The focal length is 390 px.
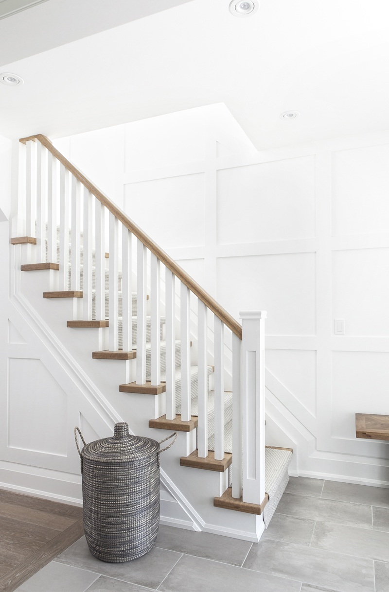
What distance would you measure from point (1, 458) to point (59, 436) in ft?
1.94

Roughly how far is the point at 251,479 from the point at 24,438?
1660mm

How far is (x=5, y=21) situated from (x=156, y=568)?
2.53 meters

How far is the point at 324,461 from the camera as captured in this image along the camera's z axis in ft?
9.49

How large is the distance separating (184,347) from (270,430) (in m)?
1.22

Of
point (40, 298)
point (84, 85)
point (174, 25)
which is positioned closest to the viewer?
point (174, 25)

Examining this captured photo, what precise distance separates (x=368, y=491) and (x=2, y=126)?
358cm

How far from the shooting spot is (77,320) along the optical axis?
262 cm

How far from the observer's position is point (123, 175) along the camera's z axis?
3.66 metres

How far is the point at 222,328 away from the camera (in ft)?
7.14

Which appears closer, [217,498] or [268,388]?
[217,498]

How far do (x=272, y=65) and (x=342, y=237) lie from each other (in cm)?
131

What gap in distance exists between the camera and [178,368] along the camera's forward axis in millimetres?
3035

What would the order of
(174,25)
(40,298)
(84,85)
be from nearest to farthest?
1. (174,25)
2. (84,85)
3. (40,298)

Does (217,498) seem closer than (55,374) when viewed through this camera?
Yes

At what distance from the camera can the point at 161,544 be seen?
2059 millimetres

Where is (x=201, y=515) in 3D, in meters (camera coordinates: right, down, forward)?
(0.04, 1.22, 2.20)

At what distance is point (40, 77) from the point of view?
2260 millimetres

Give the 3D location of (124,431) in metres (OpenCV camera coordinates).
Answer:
(-0.37, 0.71, 2.07)

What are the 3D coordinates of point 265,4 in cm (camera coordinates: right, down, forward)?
(30, -125, 169)

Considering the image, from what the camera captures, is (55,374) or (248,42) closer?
(248,42)

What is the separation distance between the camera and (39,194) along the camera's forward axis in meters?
2.86

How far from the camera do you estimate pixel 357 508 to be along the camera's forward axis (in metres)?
2.42
